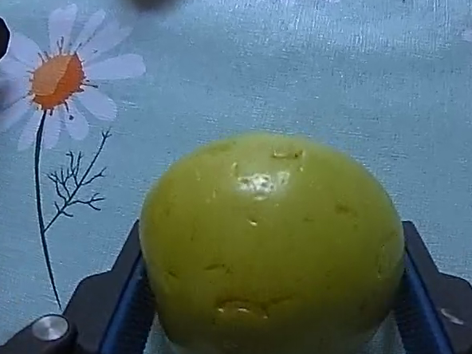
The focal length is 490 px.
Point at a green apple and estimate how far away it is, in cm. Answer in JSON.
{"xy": [269, 259], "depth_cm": 8.0}
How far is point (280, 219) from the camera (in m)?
0.083
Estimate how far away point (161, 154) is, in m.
0.146
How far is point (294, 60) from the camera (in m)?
0.158
